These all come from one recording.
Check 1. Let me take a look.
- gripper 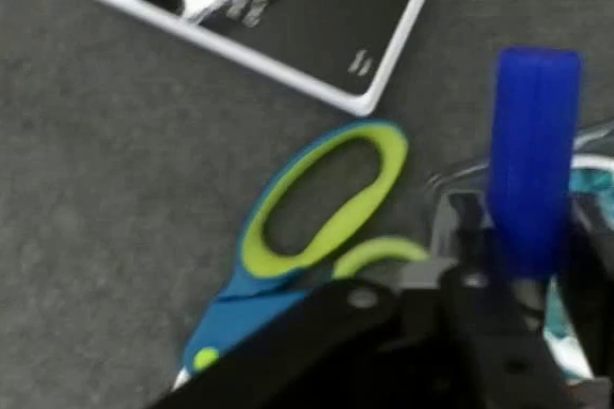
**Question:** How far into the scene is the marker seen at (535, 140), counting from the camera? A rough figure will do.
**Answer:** Around 0.16 meters

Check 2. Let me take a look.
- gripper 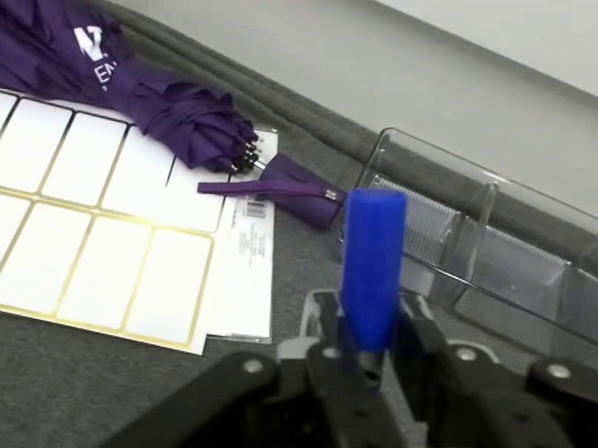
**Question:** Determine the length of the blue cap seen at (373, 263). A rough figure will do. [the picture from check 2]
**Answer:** Around 0.05 meters

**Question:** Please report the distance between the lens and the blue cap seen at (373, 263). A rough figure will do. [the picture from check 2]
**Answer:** Around 0.16 meters

